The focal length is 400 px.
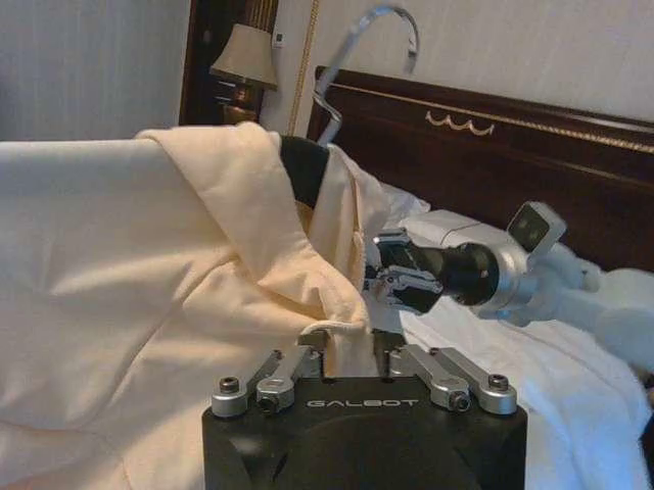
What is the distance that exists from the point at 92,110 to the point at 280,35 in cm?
167.9

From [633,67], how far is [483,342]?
4.265 ft

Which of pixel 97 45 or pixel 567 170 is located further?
pixel 97 45

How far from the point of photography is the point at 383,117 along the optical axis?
2105 mm

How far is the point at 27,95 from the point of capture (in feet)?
9.39

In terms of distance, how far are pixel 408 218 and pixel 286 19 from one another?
181.6 cm

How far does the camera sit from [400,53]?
205.4 cm

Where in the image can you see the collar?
[342,325]

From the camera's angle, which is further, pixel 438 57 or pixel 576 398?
pixel 438 57

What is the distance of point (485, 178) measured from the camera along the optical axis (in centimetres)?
178.0

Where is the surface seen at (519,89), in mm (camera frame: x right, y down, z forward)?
(805, -681, 1690)

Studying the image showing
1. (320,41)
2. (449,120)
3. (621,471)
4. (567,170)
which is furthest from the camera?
(320,41)

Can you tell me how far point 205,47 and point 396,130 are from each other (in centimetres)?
226.9

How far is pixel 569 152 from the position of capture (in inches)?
60.89

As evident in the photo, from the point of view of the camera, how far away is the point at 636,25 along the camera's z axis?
1416 millimetres

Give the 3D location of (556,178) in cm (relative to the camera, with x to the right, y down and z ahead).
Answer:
(90.1, -28.7, 158.6)

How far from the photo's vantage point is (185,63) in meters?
3.49

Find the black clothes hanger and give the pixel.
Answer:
[305, 168]

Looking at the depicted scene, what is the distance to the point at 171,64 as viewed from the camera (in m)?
3.46
